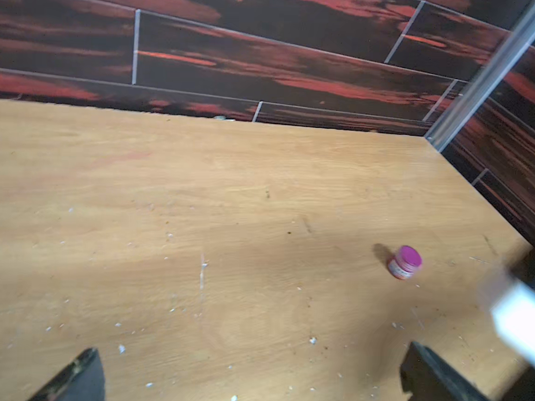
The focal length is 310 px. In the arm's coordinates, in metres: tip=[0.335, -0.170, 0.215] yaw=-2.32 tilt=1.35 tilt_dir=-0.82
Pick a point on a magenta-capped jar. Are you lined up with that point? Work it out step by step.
Magenta-capped jar: at (405, 262)
Where the gripper would land if lowered straight down: below the picture
Error right in the picture ~ 0.266 m
Error up in the picture ~ 0.213 m
Picture right, in the arm's axes = (cos(yaw), sin(yaw)) = (cos(-2.32), sin(-2.32)) = (-0.681, -0.732)
Picture up, in the arm's axes = (-sin(yaw), cos(yaw)) = (0.732, -0.681)
Move = error right * picture right + error up * picture up = 0.266 * (-0.681, -0.732) + 0.213 * (0.732, -0.681) = (-0.025, -0.340) m
Goal = tip + move = (0.335, -0.170) + (-0.025, -0.340) = (0.310, -0.510) m
Distance to move = sqrt((-0.025)**2 + (-0.340)**2) = 0.341 m
Lined up (within 0.02 m)? 0.341 >= 0.02, so no
